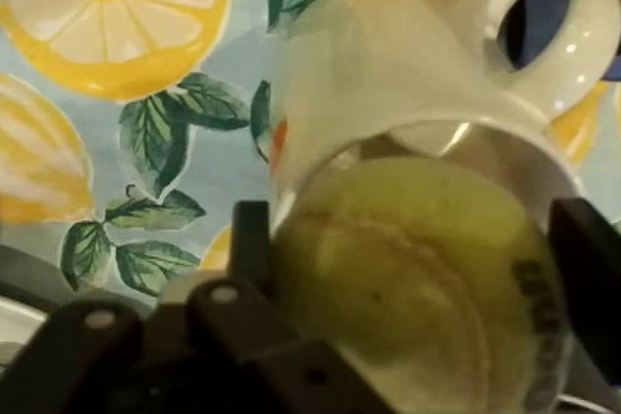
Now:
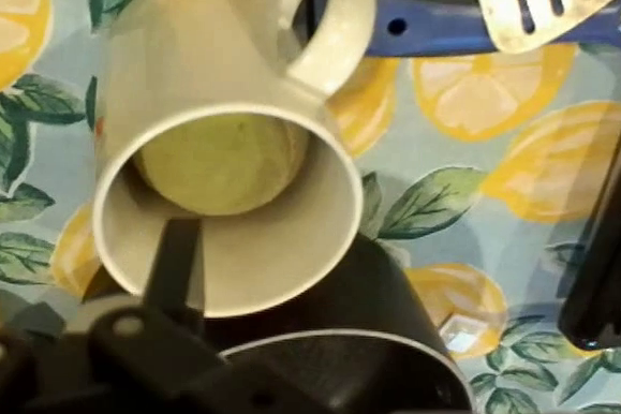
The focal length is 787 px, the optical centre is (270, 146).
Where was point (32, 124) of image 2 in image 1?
[192, 128]
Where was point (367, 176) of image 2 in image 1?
hidden
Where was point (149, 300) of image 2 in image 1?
on the gripper
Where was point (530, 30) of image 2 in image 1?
out of view
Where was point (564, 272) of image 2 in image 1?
out of view
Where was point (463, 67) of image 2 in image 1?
out of view
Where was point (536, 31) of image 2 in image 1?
out of view
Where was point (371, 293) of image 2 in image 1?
hidden
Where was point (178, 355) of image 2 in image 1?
on the gripper
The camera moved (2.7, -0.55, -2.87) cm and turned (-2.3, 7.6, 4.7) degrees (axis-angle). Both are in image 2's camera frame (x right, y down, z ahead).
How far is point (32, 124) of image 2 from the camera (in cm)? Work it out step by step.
Match in image 1: (192, 128)
Lens distortion: small
With the camera's turn undone = (192, 128) rotated by (2.3, -7.6, -4.7) degrees = (82, 107)
Disparity in x = 82 − 32 = 50 px
Pixels from centre = 82 − 270 = -188 px
Depth = (focal length × move right − pixels from centre × move ahead) / disparity = (787 × 2.7 − (-188) × (-2.87)) / 50 = (2124.9 − 539.56) / 50 = 1585.34 / 50 = 31.7 cm
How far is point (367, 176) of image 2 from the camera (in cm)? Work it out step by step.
Match in image 1: hidden, so can't triangulate
Depth ≈ 36.5 cm
